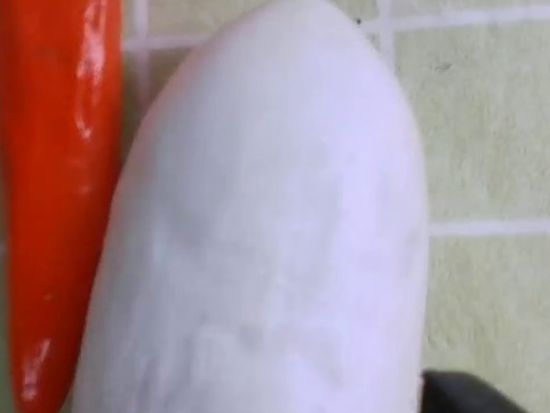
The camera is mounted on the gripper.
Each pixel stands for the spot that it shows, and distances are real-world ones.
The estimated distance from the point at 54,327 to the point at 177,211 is 4 centimeters.
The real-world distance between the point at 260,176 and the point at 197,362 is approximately 3 centimeters.
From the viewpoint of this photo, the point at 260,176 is 16 centimeters away.
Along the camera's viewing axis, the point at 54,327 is 19 centimeters out.
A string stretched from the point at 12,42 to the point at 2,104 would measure 1 centimeter.
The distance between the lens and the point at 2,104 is 18 centimeters.
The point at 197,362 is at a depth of 16 centimeters.
